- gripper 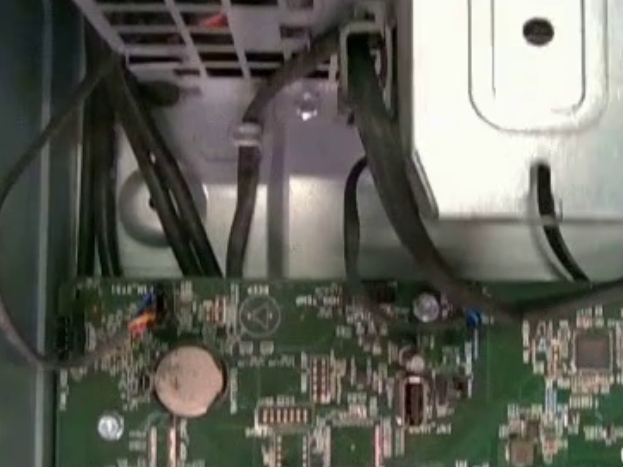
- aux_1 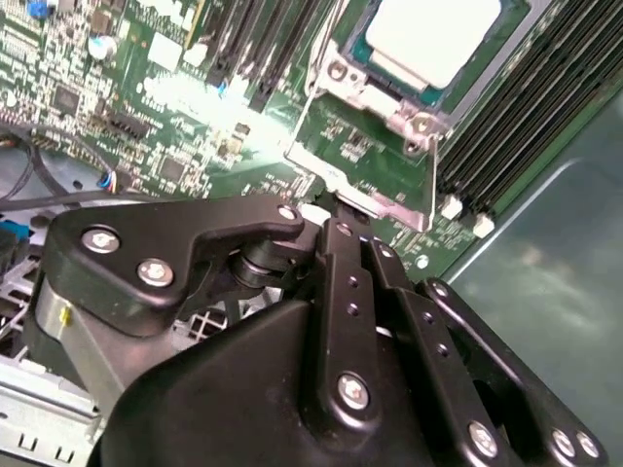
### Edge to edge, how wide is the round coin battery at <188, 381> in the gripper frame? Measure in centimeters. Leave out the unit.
2.1

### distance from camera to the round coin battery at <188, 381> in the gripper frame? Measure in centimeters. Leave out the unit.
20.0

